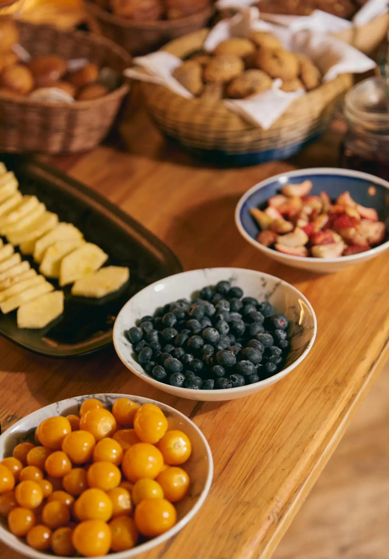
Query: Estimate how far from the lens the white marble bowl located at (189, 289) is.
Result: 717 millimeters
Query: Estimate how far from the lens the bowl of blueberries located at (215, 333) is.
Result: 661 millimeters
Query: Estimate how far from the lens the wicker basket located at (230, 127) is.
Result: 834 millimeters
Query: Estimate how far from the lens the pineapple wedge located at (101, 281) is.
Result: 760 millimeters
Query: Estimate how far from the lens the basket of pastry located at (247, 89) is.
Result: 847 millimeters
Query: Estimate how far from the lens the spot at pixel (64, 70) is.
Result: 961 millimeters
